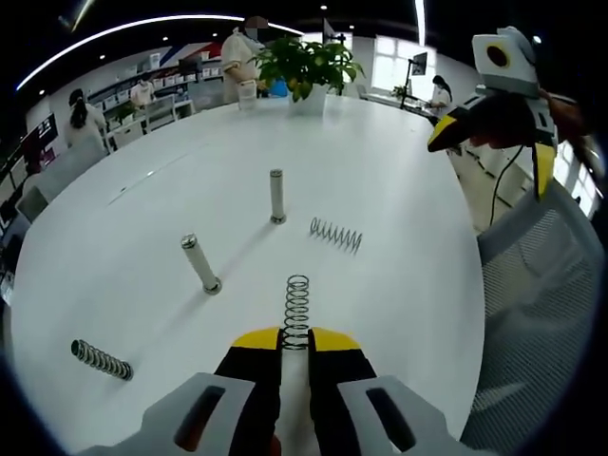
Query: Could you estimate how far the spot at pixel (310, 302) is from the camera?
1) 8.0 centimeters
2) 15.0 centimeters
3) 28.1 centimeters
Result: 2) 15.0 centimeters
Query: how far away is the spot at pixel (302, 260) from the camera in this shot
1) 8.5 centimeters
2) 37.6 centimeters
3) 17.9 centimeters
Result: 3) 17.9 centimeters
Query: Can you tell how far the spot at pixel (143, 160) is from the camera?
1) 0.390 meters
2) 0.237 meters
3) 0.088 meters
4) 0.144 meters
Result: 1) 0.390 meters
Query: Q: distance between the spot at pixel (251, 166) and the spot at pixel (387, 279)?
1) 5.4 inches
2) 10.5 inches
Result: 2) 10.5 inches
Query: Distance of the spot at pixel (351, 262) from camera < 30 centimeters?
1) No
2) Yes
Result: 2) Yes
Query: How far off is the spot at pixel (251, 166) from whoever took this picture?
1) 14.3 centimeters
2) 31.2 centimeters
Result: 2) 31.2 centimeters
